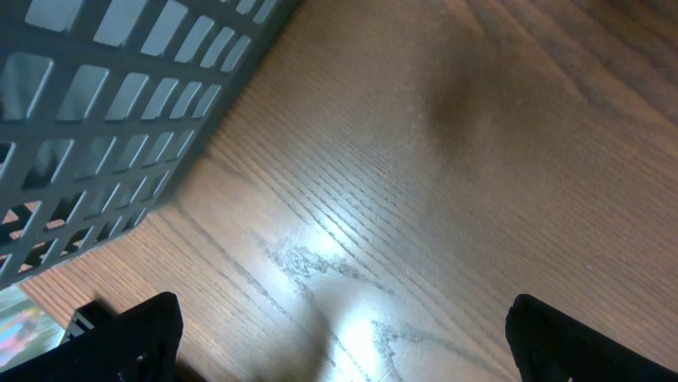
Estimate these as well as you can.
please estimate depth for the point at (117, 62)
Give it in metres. It's 0.138 metres away.
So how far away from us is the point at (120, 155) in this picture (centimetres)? Around 18.4 centimetres.
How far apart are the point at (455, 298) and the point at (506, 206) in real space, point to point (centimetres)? It's about 7.7 centimetres.
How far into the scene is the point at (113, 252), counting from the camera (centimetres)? Roughly 33.2 centimetres.
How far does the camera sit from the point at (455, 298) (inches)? I'd say 10.0 inches.
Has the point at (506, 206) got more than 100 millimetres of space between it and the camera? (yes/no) yes
